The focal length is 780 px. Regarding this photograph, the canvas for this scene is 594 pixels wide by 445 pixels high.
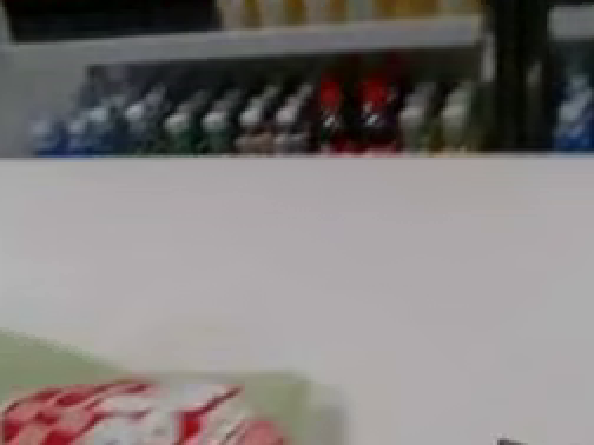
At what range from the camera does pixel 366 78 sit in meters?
1.391

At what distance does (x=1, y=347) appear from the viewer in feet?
1.423

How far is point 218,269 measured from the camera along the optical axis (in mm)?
474

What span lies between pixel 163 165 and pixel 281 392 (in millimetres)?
315

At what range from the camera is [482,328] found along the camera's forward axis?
38.3cm

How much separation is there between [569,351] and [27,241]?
1.213 ft

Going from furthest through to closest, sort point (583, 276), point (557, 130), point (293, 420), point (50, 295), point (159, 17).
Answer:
point (159, 17) → point (557, 130) → point (50, 295) → point (583, 276) → point (293, 420)

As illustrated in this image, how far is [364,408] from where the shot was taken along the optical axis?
34.3 centimetres

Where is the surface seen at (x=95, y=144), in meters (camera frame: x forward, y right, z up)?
(1.509, -0.378, 0.143)

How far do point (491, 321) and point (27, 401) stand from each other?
0.232 metres

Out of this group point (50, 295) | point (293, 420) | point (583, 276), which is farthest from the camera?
point (50, 295)

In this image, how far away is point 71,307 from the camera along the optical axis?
0.460 m

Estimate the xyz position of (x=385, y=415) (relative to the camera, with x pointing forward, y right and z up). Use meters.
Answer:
(0.337, 0.039, -0.085)

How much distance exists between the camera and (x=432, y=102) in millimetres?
1363

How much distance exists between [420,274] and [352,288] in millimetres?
39

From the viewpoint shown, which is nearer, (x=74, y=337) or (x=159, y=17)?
(x=74, y=337)

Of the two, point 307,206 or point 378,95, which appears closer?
point 307,206

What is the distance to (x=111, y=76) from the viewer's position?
1781 millimetres

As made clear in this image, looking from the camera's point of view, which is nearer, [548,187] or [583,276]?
[583,276]

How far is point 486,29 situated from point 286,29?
34.3 centimetres

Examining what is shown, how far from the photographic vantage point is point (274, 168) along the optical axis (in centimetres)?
59.7

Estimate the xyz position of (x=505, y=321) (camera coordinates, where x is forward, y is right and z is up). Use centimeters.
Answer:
(38.4, 10.5, -5.0)

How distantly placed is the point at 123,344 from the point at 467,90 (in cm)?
108.0
